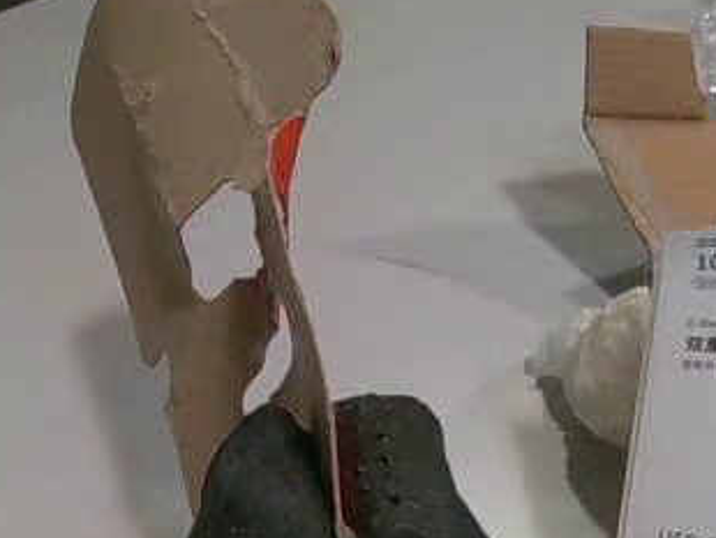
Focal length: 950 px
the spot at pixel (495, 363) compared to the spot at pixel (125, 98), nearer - the spot at pixel (125, 98)
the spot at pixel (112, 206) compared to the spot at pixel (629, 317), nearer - the spot at pixel (112, 206)
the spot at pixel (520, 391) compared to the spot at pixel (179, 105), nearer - the spot at pixel (179, 105)
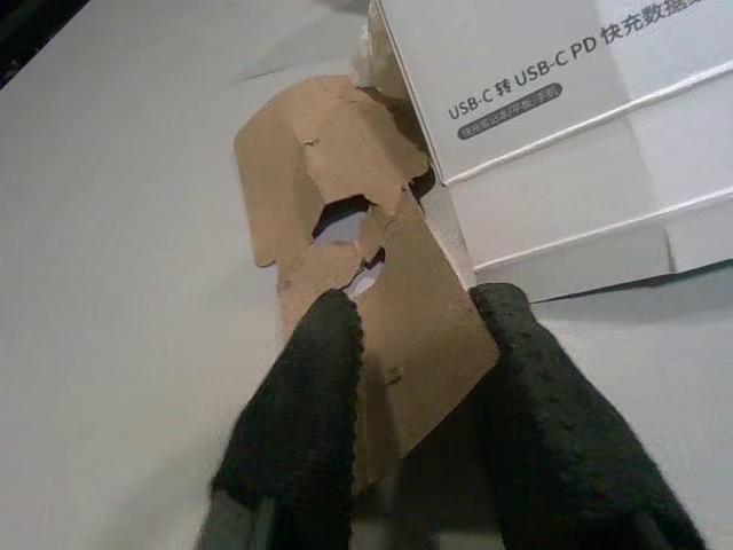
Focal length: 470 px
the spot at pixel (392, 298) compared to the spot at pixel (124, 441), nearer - the spot at pixel (392, 298)
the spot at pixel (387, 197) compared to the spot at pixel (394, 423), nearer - the spot at pixel (394, 423)
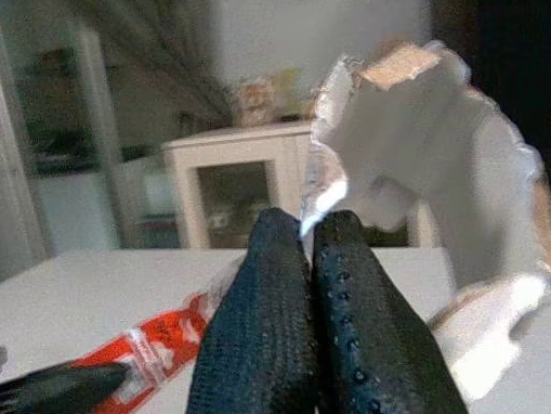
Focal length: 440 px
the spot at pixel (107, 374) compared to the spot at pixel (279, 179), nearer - the spot at pixel (107, 374)
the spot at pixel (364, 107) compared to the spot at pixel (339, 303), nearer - the spot at pixel (339, 303)
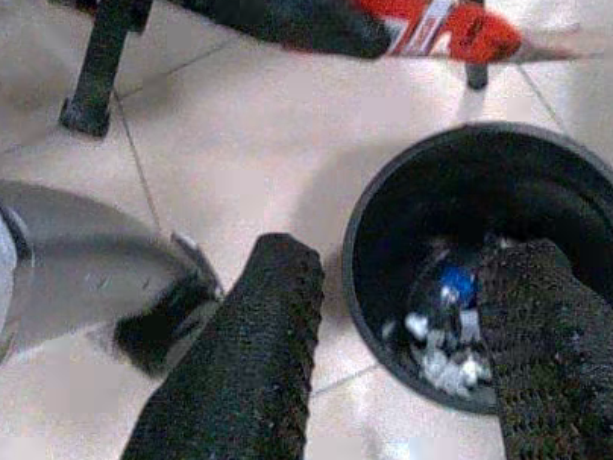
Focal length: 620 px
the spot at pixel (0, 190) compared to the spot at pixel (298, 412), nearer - the spot at pixel (298, 412)
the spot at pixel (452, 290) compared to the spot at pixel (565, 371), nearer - the spot at pixel (565, 371)
